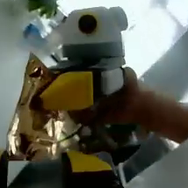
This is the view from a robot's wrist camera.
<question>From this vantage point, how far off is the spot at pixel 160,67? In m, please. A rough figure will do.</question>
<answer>Roughly 2.49 meters.</answer>
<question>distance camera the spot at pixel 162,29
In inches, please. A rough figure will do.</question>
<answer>Roughly 93 inches.</answer>
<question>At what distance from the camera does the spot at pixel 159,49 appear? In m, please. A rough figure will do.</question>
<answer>Roughly 2.43 meters.</answer>
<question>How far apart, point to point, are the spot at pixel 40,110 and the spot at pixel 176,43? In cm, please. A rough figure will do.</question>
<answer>Roughly 268 centimeters.</answer>
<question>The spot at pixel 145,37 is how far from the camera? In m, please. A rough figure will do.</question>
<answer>Roughly 2.38 meters.</answer>
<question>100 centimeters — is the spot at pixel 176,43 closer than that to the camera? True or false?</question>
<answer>False.</answer>
